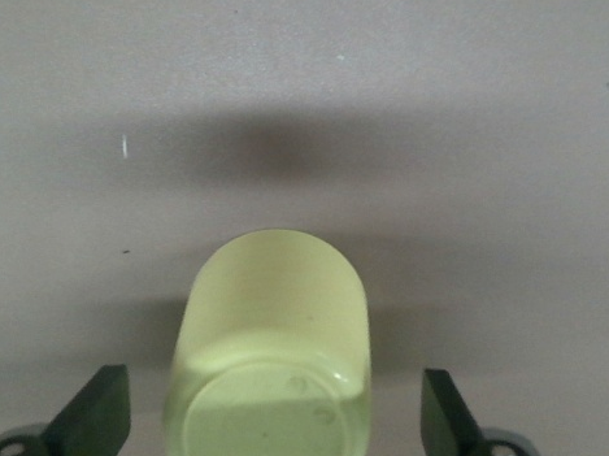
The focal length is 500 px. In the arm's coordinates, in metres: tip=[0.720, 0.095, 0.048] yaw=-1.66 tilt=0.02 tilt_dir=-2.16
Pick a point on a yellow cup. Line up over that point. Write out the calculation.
Yellow cup: at (268, 409)
Where the gripper would land: (280, 381)
Gap right in the picture ≈ -0.002 m
Gap up in the picture ≈ 0.010 m (as if seen from straight overhead; perspective puts the point's pixel below the landing spot)
Picture right, in the arm's axes = (cos(yaw), sin(yaw)) = (cos(-1.66), sin(-1.66)) = (-0.089, -0.996)
Picture up, in the arm's axes = (-sin(yaw), cos(yaw)) = (0.996, -0.089)
Move = gap right × picture right + gap up × picture up = -0.002 × (-0.089, -0.996) + 0.010 × (0.996, -0.089) = (0.010, 0.001) m
Goal = tip + move = (0.720, 0.095) + (0.010, 0.001) = (0.730, 0.096) m
Distance to move = √(0.010² + 0.001²) = 0.010 m
Already lined up (within 0.02 m)? 0.010 < 0.02, so yes
